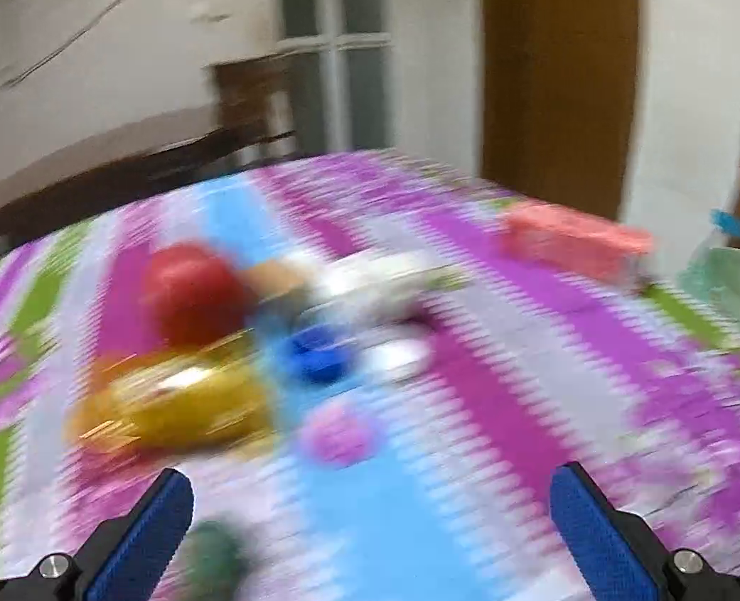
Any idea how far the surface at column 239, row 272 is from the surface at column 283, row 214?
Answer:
It comes to 23.0 cm.
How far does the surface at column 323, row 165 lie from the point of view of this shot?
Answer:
Approximately 66.0 cm.
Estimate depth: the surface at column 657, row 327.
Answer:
I'd estimate 26.6 cm.
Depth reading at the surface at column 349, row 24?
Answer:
211.1 cm.
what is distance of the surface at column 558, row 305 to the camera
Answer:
Maybe 29.5 cm.
